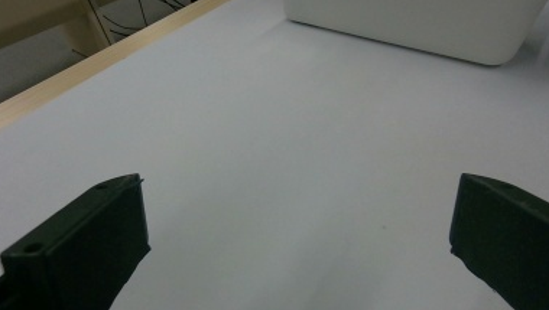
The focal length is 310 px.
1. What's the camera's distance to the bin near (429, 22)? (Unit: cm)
31.2 cm
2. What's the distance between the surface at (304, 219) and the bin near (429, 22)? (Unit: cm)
24.3 cm
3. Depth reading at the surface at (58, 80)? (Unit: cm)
40.6 cm
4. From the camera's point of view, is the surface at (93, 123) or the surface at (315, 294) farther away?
the surface at (93, 123)
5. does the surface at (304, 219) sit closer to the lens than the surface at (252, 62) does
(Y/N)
Y
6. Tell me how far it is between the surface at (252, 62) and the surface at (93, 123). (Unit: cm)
17.8 cm
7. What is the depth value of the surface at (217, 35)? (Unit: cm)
41.5 cm
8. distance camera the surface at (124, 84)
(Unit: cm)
34.5 cm
